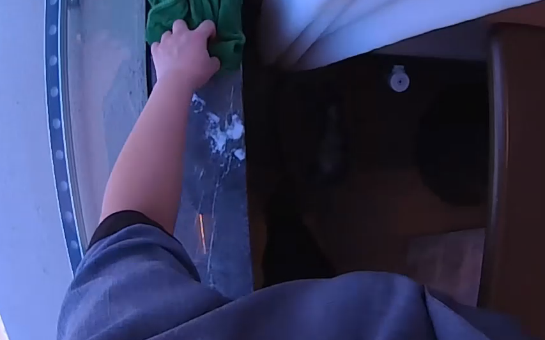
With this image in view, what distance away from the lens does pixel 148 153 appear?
1.235ft

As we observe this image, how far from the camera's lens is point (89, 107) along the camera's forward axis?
0.626m

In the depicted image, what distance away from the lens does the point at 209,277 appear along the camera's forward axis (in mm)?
624

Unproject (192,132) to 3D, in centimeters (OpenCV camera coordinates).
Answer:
(-12.2, -5.7, 59.2)

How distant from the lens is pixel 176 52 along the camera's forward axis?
47.5cm

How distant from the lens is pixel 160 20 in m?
0.527

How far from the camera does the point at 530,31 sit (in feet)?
1.454

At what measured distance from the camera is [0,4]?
1.957 ft

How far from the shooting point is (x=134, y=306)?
0.202 metres

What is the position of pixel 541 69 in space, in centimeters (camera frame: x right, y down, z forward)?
(37.7, -14.3, 44.8)

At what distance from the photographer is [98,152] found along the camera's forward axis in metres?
0.640

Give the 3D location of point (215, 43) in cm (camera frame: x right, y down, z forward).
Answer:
(-8.0, -17.6, 52.9)
